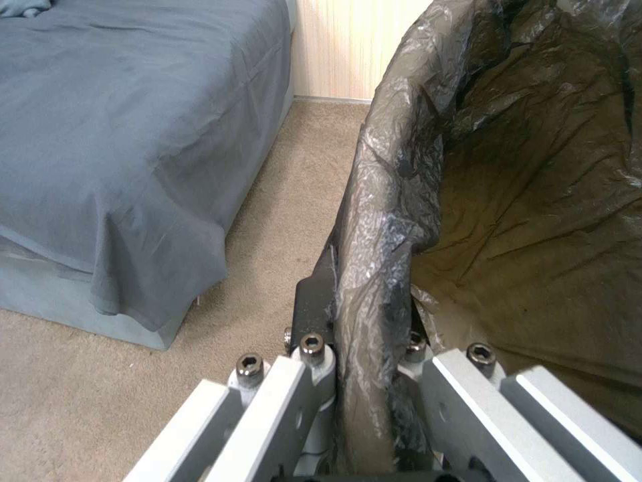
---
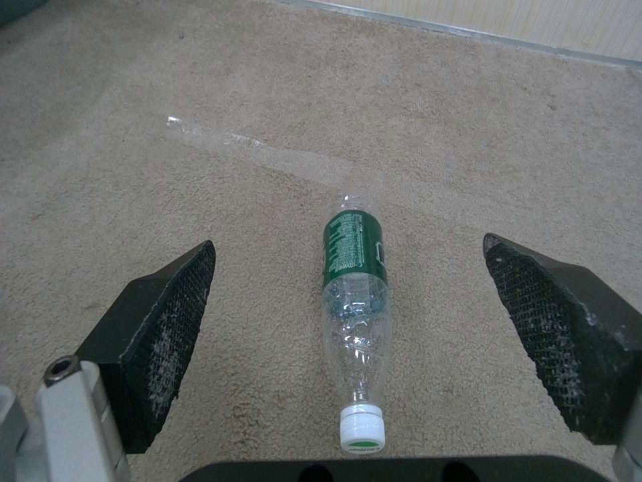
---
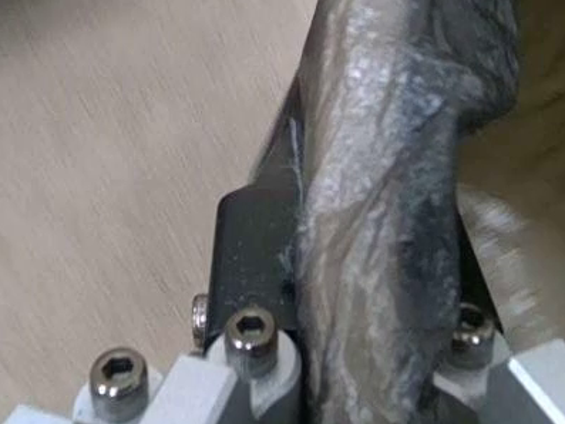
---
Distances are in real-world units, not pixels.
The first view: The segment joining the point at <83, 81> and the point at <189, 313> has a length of 32.9 cm.
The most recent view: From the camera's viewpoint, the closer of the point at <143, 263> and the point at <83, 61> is the point at <143, 263>.
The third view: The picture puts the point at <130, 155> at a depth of 51.6 cm.
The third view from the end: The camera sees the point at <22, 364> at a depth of 54.7 cm.
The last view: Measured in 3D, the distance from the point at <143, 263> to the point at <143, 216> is 2.9 cm.
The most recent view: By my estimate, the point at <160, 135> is 52.4 cm from the camera.
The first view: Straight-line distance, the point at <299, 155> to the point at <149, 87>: 45.3 cm.
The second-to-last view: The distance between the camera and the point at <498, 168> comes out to 40.5 cm.
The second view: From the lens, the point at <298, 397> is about 24.8 cm away.
